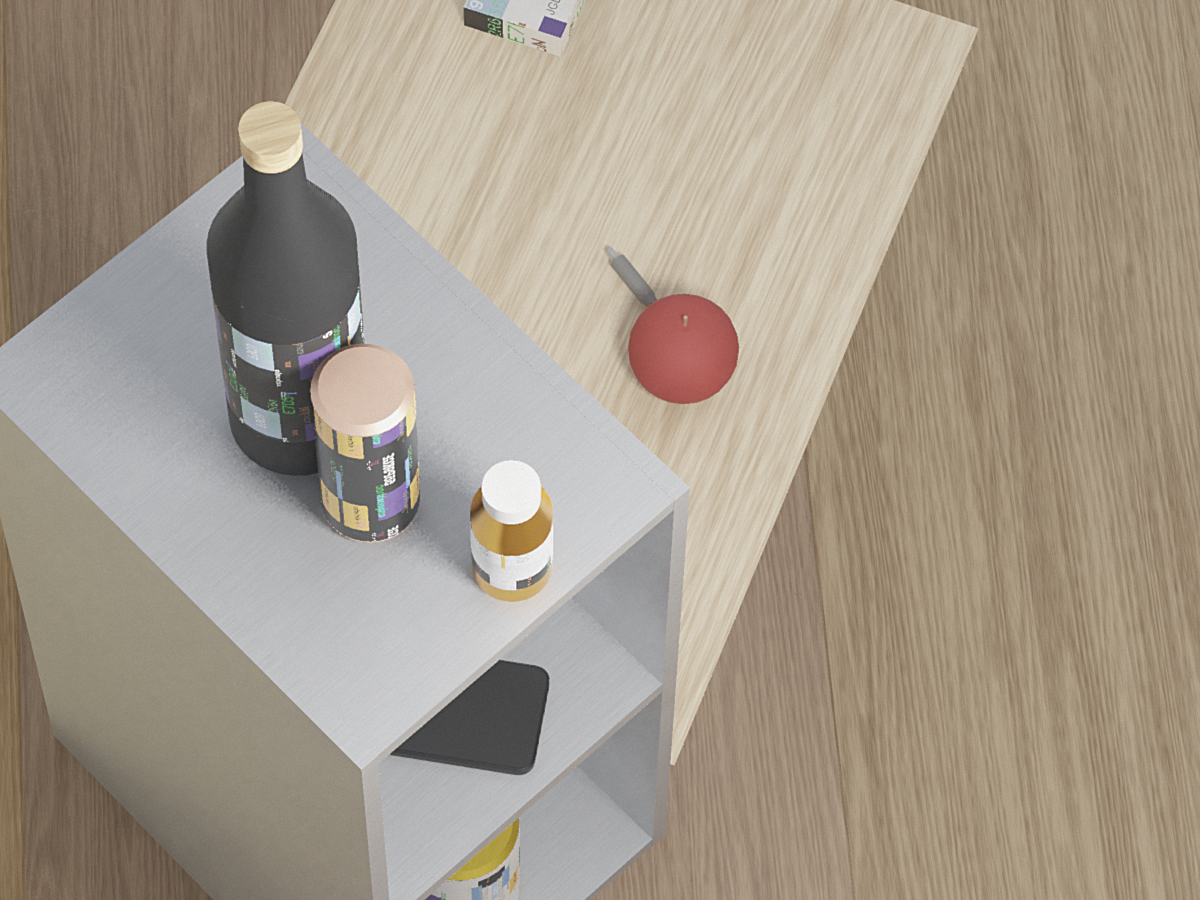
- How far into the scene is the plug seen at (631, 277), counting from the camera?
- 10 ft
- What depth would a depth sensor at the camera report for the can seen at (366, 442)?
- 8 ft
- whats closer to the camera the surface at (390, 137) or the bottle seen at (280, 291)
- the bottle seen at (280, 291)
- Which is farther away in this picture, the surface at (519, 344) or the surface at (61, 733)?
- the surface at (61, 733)
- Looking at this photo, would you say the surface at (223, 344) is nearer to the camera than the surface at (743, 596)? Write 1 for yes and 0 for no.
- 1
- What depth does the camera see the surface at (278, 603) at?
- 8 ft
